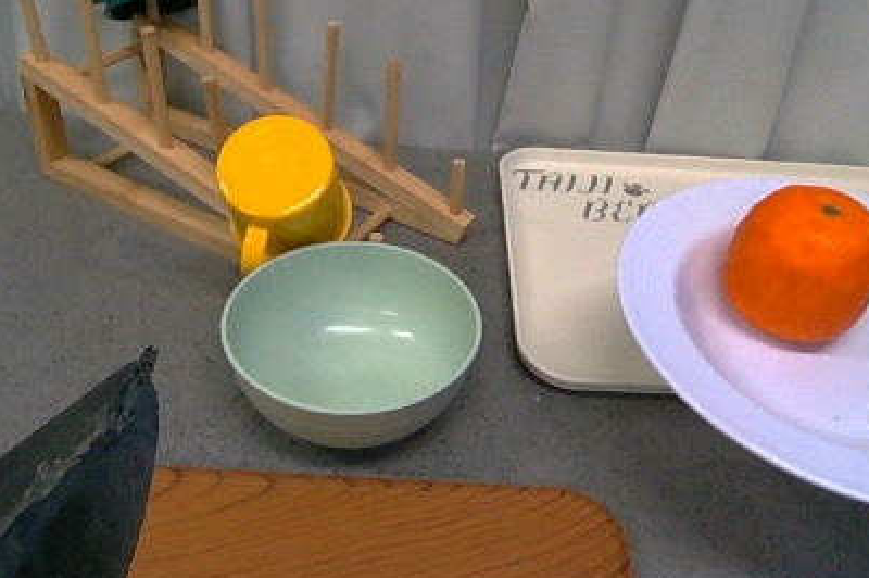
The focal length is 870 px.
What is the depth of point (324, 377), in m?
0.489
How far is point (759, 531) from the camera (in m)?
0.429
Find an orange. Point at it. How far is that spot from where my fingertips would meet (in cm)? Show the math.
Where the fingertips would meet: pixel (519, 395), depth ≈ 10.2 cm
Orange: pixel (807, 255), depth ≈ 43.7 cm
Ahead = object depth - fingertip depth = 43.7 - 10.2 = 33.5 cm
Right of the fingertips ≈ 18.0 cm
Down from the fingertips ≈ -1.0 cm
Distance = √(ahead² + right² + down²) = √(33.5² + 18.0² + (-1.0)²) = 38.0 cm
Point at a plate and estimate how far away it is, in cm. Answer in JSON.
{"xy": [802, 407], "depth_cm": 45.4}
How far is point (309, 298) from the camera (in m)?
0.507
